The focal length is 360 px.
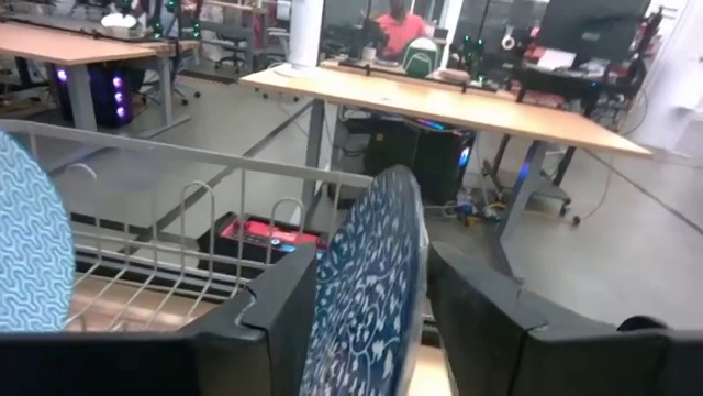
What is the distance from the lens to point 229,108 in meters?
3.761

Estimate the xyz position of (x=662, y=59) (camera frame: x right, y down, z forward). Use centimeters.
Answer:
(351.2, -150.0, 398.0)

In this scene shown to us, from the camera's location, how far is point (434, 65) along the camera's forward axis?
2201 mm

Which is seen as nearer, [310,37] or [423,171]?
[310,37]

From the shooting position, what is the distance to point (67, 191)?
6.420 feet

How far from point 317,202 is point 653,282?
198.1 cm

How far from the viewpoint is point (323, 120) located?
1917mm

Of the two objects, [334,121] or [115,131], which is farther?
[115,131]

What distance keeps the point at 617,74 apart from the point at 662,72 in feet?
9.018

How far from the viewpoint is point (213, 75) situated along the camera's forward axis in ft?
14.923

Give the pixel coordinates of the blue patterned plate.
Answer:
(368, 292)

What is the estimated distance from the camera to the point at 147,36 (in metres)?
2.714

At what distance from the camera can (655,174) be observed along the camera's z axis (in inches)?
145.86

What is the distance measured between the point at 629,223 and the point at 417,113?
7.157 ft

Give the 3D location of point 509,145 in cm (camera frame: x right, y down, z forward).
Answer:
(127.2, -38.6, 285.3)

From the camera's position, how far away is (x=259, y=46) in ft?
15.445

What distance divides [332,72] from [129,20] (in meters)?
1.770

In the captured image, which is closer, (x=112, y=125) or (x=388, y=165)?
(x=388, y=165)
